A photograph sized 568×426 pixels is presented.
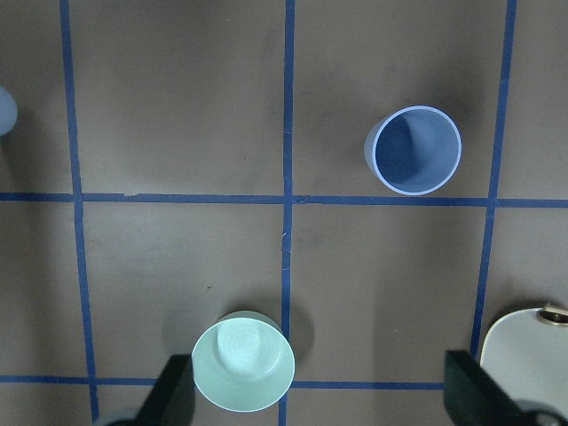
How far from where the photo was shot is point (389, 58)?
1.460ft

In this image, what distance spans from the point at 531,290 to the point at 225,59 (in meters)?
0.45

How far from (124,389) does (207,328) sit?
0.452ft

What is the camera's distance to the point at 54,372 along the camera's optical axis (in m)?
0.52

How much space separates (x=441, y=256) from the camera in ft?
1.60

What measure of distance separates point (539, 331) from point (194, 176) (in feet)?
1.48

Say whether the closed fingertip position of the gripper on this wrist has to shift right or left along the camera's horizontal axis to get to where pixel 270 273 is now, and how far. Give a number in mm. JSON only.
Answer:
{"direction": "left", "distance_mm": 30}

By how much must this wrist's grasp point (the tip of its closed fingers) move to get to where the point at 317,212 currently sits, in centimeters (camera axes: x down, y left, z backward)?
(-5.8, -2.5, -31.9)

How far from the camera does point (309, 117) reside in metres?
0.46

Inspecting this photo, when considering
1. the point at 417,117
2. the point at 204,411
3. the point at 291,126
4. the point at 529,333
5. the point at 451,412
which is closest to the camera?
the point at 451,412

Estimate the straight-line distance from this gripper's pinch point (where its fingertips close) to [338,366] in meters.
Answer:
0.39

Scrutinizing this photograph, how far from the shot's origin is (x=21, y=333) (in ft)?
1.68

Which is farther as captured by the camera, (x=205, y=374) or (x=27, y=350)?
(x=27, y=350)

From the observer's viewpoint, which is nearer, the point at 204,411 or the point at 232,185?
the point at 232,185

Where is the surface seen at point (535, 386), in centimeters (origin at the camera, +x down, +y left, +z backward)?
(21.7, -31.3, -51.4)

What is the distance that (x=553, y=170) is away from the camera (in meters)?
0.47

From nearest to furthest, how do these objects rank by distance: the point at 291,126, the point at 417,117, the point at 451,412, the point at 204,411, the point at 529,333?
the point at 451,412 < the point at 417,117 < the point at 291,126 < the point at 529,333 < the point at 204,411

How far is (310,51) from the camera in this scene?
1.457 feet

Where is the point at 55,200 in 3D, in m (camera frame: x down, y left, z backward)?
(-0.015, 0.267, -0.478)

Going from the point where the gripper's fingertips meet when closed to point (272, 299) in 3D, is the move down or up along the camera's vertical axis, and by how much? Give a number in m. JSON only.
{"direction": "down", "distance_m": 0.047}

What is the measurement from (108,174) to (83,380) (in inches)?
10.58

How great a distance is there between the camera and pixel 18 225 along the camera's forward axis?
1.591ft

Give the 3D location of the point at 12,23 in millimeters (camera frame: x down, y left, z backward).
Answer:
(-204, 294, -440)

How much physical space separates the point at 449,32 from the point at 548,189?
0.691ft

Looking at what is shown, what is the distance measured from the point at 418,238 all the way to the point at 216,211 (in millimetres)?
238

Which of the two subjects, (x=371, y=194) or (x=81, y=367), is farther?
(x=81, y=367)

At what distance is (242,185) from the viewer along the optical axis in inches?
18.64
